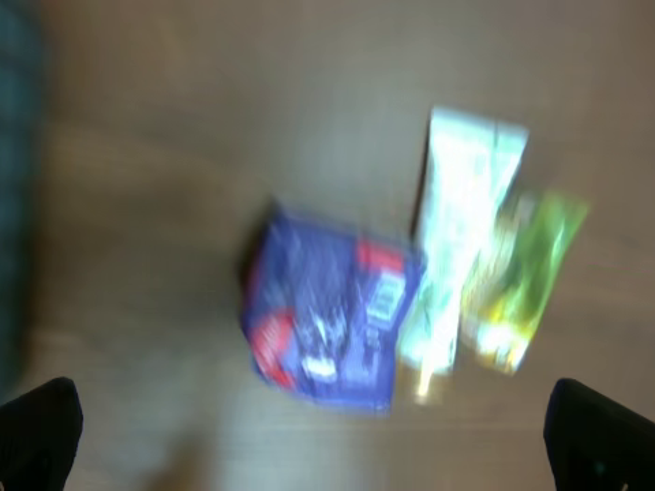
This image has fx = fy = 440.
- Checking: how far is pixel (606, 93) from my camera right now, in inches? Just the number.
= 14.5
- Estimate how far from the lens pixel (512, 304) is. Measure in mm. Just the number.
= 330
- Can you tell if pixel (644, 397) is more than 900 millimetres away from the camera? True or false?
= False
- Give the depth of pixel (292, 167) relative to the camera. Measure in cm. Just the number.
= 34.6
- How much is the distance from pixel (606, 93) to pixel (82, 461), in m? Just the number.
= 0.534
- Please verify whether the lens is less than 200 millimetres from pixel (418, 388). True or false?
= False
